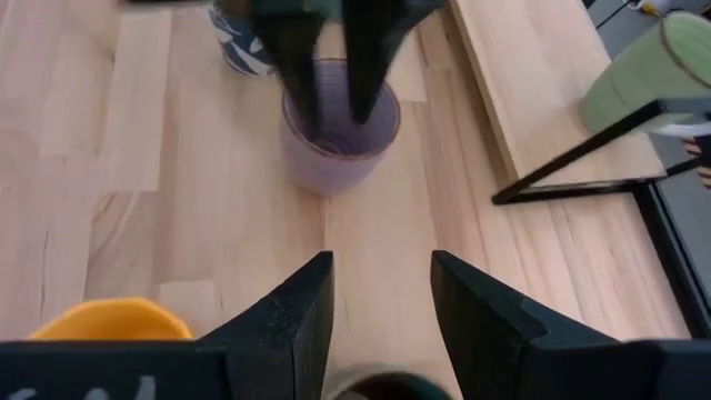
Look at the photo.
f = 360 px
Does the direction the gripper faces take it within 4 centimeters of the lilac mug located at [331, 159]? Yes.
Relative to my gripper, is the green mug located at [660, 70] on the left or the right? Right.
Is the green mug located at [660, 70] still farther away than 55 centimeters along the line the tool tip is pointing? No.
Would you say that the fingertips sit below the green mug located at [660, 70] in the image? Yes.
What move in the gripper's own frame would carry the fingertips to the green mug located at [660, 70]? Right 25.2 centimeters, then up 5.4 centimeters, then forward 23.0 centimeters.
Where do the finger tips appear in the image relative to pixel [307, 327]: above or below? Above.
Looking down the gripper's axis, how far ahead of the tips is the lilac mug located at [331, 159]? About 14.5 centimeters.
